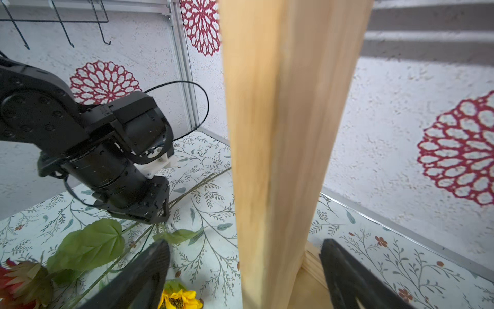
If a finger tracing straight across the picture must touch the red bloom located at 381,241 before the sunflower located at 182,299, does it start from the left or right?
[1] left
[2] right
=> 2
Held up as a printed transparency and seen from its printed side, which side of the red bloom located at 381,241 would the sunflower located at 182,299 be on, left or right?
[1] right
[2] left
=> 2
